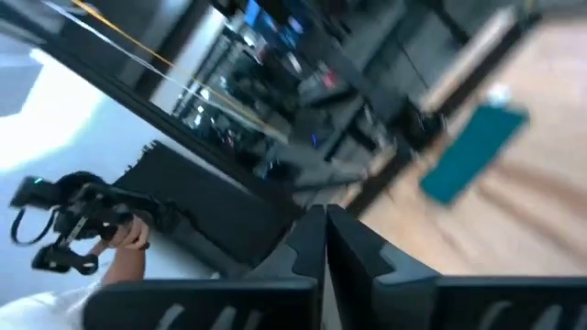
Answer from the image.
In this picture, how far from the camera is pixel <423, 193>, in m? approximately 0.653 m
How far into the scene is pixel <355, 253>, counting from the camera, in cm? approximately 6.9 cm
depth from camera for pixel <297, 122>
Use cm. approximately 170.0 cm
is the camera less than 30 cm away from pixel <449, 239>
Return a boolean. false
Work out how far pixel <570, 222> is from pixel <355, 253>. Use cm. approximately 47.6 cm
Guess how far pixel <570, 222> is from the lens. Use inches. approximately 15.4 in
